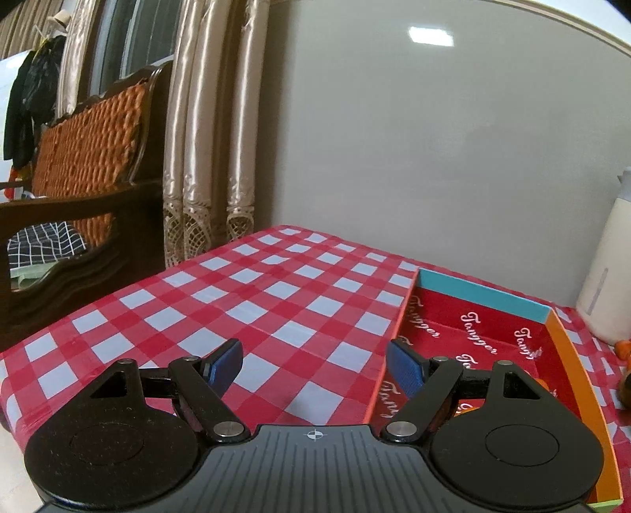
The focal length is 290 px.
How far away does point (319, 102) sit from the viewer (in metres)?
0.523

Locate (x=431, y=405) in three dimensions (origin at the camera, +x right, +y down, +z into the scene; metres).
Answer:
(0.032, 0.036, 0.070)

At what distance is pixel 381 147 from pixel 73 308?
740 mm

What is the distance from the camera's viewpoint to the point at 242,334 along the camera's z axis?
261mm

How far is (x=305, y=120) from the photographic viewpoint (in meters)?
0.552

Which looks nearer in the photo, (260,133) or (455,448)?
(455,448)

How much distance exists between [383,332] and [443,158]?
1.133 feet

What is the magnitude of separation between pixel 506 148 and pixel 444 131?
0.115 m

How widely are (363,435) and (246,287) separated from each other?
29.5 cm

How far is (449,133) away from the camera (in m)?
0.433

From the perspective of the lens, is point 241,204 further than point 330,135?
Yes

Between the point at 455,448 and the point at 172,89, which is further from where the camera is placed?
the point at 172,89

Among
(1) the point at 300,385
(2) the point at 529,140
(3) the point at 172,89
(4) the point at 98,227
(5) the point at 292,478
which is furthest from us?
(4) the point at 98,227

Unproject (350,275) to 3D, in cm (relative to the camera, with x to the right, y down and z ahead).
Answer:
(4.9, 0.3, 40.5)

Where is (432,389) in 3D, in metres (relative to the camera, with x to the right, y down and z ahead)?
(0.035, 0.035, 0.078)

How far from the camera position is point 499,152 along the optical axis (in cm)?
40.1

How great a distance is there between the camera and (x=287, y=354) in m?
0.245

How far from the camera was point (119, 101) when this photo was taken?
61.3 cm

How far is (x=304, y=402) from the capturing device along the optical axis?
199 millimetres

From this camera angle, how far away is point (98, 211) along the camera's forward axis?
1.620 feet

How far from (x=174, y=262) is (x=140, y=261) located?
5.50 inches

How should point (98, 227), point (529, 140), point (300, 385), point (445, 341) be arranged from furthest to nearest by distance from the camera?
point (98, 227) → point (529, 140) → point (445, 341) → point (300, 385)

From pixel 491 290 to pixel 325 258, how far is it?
0.248 meters
